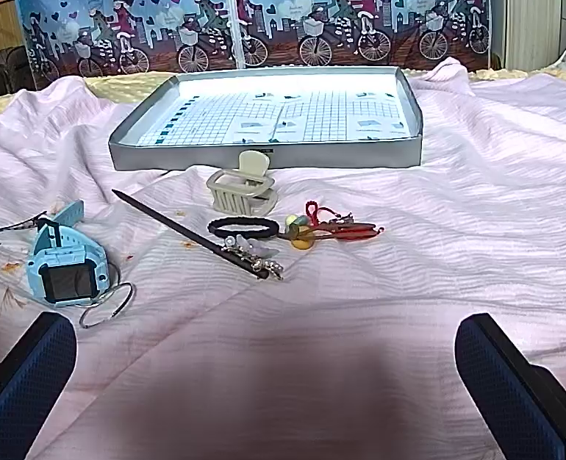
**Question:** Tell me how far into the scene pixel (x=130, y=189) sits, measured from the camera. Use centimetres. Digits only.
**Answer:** 45.0

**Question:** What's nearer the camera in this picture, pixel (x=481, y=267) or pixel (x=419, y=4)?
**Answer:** pixel (x=481, y=267)

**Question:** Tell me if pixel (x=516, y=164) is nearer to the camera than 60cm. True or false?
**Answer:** true

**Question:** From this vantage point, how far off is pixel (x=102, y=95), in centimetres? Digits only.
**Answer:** 69.5

